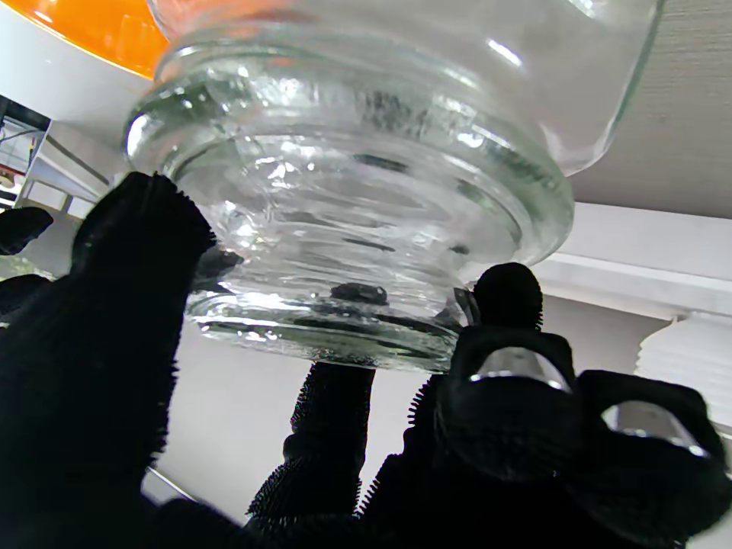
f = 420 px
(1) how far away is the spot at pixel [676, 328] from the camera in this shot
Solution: Around 33.1 centimeters.
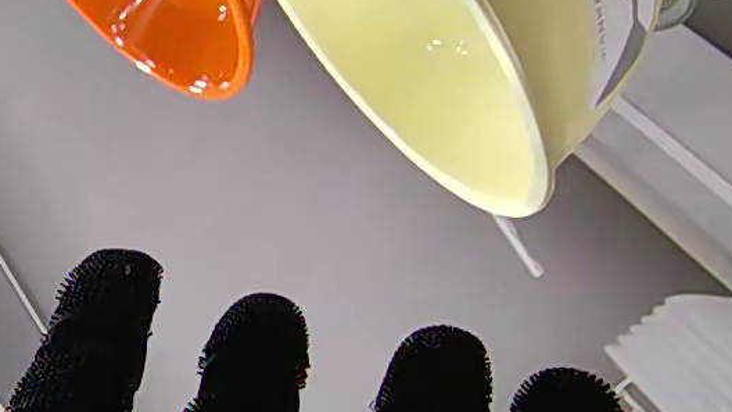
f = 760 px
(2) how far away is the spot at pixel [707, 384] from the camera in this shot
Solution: Around 45.7 centimeters.
